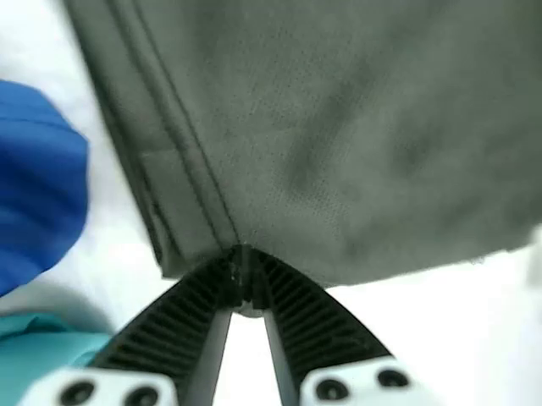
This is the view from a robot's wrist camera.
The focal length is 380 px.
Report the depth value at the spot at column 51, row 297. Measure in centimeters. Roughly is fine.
Its depth is about 15 centimeters.
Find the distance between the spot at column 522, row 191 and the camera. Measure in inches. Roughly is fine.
Estimated at 5 inches.
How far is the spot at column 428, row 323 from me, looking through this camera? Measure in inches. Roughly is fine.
6 inches, roughly.
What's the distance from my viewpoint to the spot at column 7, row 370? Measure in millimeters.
It's about 118 millimeters away.
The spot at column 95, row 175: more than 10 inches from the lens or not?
no
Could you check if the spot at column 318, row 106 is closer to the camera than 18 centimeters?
yes
